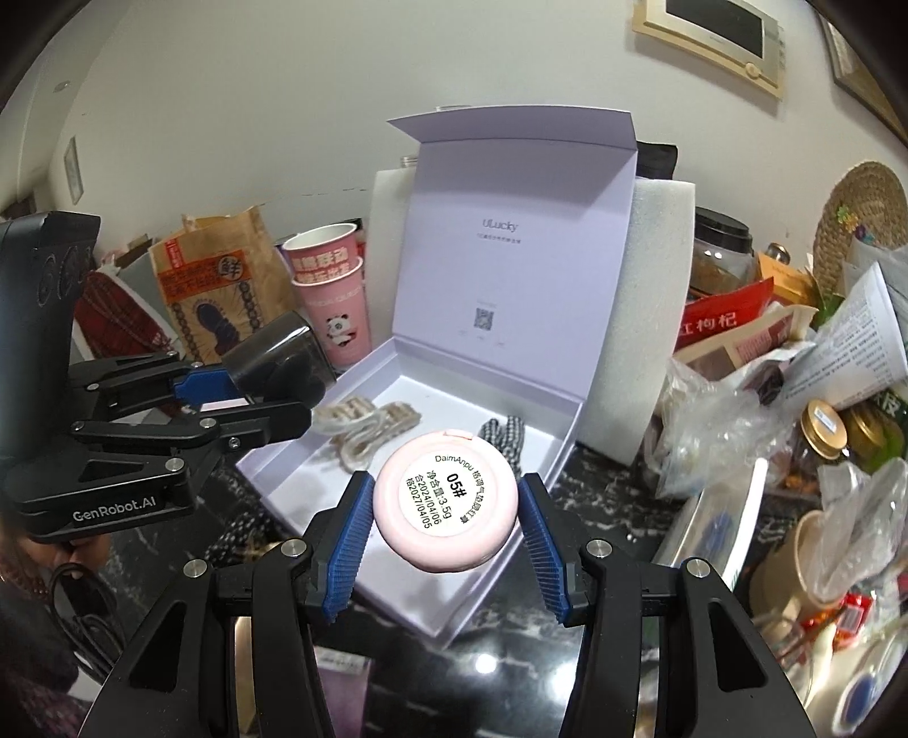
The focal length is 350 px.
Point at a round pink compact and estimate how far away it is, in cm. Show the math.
Pixel: (446, 493)
Opposite edges: (374, 512), (516, 491)
Size in pixels = √((516 − 374)² + (512 − 491)²) = 144 px
True size ≈ 4.6 cm
Depth = focal length × true size / size in pixels = 350 × 4.6 / 144 = 11.2 cm
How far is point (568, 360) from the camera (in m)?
0.286
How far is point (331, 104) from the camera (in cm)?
43.9
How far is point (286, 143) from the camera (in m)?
0.512
